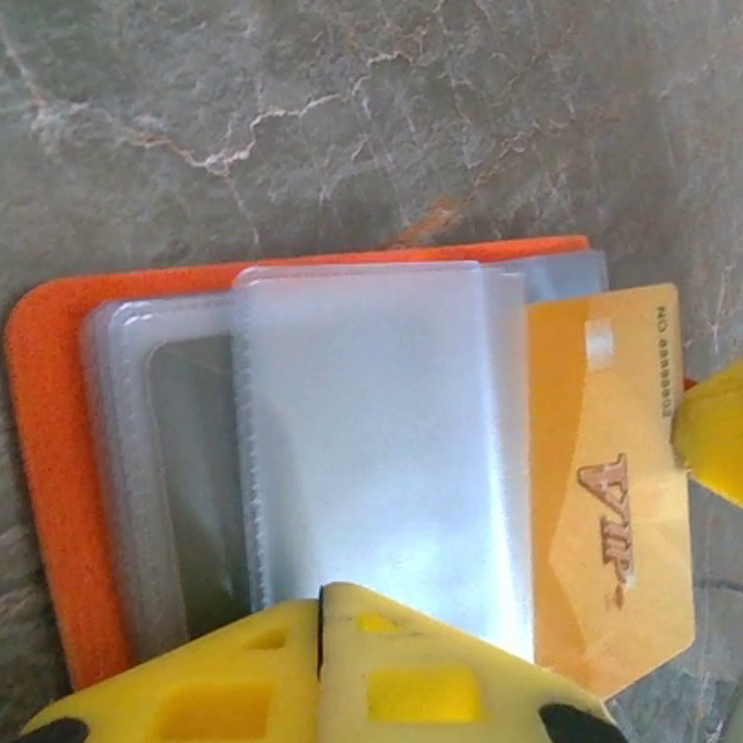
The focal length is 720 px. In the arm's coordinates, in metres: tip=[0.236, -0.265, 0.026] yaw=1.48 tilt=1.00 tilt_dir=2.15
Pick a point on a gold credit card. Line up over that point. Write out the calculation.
Gold credit card: at (606, 468)
Where the gripper would land: (251, 609)
Error right in the image ≈ 0.079 m
Error up in the image ≈ 0.017 m
Image right, in the arm's axes = (cos(yaw), sin(yaw)) = (cos(1.48), sin(1.48)) = (0.091, 0.996)
Image up, in the arm's axes = (-sin(yaw), cos(yaw)) = (-0.996, 0.091)
Move = error right * image right + error up * image up = 0.079 * (0.091, 0.996) + 0.017 * (-0.996, 0.091) = (-0.010, 0.080) m
New position = tip + move = (0.236, -0.265) + (-0.010, 0.080) = (0.226, -0.185) m
Length of the move = sqrt((-0.010)^2 + 0.080^2) = 0.081 m
Lined up before the move (within 0.02 m)? 0.081 >= 0.02, so no
